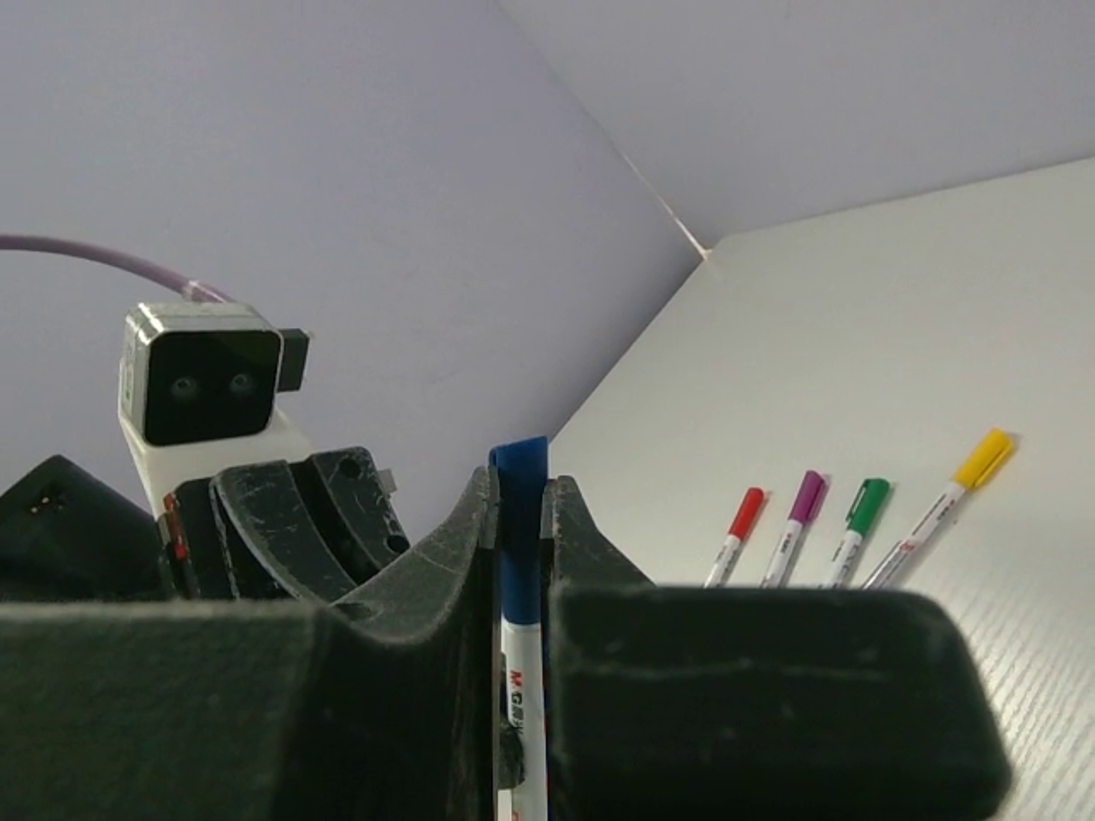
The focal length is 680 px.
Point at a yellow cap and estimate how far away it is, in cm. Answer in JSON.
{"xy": [994, 448], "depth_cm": 37.9}
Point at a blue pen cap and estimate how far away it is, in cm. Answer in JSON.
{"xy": [519, 462], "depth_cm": 14.5}
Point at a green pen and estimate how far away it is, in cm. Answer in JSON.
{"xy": [873, 495], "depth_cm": 41.6}
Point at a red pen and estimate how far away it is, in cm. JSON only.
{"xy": [743, 522], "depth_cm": 48.0}
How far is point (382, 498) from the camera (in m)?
0.23
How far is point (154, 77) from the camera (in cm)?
64.7
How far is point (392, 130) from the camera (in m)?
0.75
